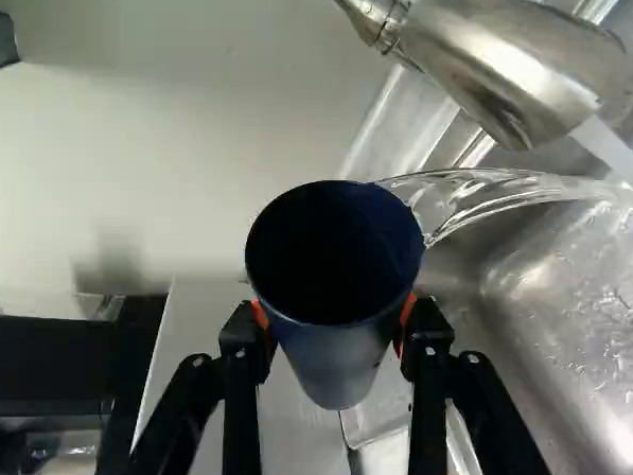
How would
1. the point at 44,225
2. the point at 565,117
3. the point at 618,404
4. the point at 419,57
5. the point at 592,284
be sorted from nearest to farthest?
the point at 565,117
the point at 419,57
the point at 618,404
the point at 592,284
the point at 44,225

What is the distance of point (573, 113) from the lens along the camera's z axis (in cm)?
8.7

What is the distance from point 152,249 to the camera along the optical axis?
0.528 metres

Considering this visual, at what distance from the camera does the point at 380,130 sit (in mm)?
400

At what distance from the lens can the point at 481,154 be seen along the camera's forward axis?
306mm

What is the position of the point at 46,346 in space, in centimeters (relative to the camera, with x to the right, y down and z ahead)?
(-39.1, 15.8, 37.7)

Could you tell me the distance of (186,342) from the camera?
41.6 cm

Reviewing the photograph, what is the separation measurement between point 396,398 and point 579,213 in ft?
1.260

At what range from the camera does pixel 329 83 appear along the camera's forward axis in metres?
0.369

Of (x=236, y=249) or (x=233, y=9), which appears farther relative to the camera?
(x=236, y=249)

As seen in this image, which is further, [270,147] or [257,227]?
[270,147]

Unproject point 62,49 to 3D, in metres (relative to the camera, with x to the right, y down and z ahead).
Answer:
(-0.293, -0.217, 0.303)

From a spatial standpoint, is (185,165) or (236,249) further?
(236,249)

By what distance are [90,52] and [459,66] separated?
408mm

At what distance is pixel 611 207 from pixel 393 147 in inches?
12.53

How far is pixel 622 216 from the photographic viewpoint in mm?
312

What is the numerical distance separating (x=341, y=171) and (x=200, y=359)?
0.386 metres

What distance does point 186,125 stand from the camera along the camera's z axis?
38.2 cm

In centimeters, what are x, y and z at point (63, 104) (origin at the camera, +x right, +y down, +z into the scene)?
(-32.5, -17.1, 34.1)

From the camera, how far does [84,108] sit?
13.68 inches

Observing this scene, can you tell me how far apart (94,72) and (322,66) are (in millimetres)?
283

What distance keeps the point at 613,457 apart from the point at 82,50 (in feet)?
2.626

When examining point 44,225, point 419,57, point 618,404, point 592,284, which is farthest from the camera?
point 44,225
